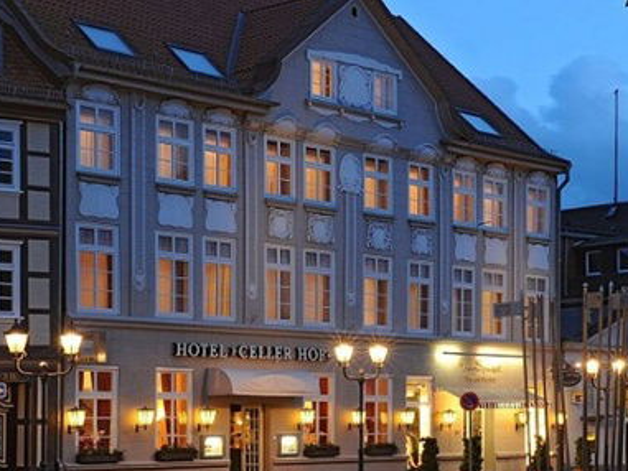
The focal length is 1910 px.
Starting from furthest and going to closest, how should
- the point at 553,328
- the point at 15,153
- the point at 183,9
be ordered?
the point at 183,9, the point at 15,153, the point at 553,328

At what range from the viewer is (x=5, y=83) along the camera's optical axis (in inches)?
1659

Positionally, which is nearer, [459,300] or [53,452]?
[53,452]

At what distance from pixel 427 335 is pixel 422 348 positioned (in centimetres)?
43

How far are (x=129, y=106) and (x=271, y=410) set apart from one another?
8988 mm

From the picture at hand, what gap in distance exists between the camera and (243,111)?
47629mm

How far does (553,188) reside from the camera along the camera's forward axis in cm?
5793

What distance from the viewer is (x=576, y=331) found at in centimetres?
6379

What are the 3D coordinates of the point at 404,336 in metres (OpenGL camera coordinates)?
(2.48, -2.78, -52.39)

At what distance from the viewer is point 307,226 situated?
4986 cm

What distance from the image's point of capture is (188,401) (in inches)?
1833

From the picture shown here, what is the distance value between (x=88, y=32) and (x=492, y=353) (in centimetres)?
1650

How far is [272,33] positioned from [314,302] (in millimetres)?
7157

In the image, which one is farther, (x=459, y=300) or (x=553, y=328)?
(x=459, y=300)

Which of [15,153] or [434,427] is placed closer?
[15,153]

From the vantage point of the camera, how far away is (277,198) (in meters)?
48.9

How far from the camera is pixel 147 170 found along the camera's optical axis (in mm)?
45547

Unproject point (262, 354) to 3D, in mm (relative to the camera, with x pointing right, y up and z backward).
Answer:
(-1284, -3004, -48193)

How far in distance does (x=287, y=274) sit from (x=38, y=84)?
948 centimetres

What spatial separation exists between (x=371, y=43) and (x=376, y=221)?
191 inches

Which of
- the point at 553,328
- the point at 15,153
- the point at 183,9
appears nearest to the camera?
the point at 553,328

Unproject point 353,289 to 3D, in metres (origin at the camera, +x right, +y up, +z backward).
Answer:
(1.05, -1.43, -50.99)

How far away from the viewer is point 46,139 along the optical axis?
43205 mm
